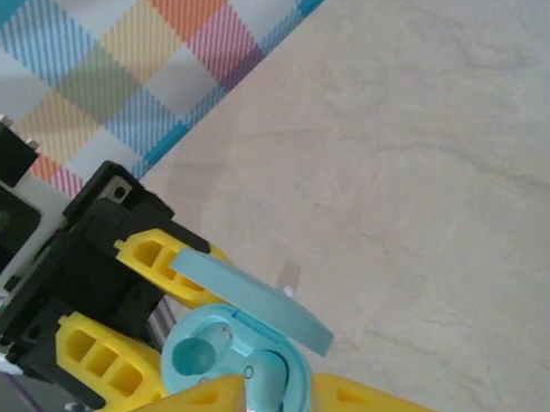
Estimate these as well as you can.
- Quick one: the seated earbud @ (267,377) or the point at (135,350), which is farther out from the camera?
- the point at (135,350)
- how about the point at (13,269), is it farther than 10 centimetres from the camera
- yes
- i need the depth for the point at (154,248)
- 18.1 centimetres
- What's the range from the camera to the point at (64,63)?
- 58.6 centimetres
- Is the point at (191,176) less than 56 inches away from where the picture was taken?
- yes
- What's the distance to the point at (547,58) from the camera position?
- 44.2 centimetres
